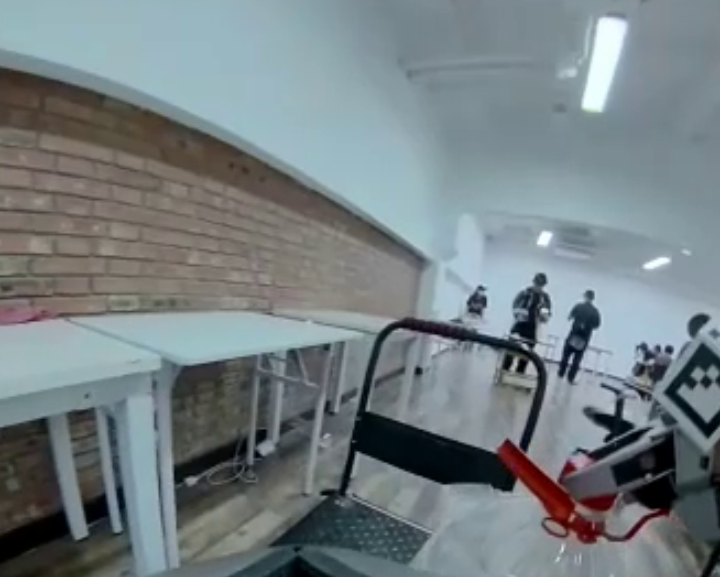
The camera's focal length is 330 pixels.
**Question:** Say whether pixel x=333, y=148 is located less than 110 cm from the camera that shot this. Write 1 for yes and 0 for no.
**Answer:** 0

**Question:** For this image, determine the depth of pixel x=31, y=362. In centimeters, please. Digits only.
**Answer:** 32.5

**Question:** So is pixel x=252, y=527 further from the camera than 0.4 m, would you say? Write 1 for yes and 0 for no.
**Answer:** 1

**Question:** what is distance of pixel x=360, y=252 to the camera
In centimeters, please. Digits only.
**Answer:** 251.2

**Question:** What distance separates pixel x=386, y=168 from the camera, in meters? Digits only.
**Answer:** 2.445

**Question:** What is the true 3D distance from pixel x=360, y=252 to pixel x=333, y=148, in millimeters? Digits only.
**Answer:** 872

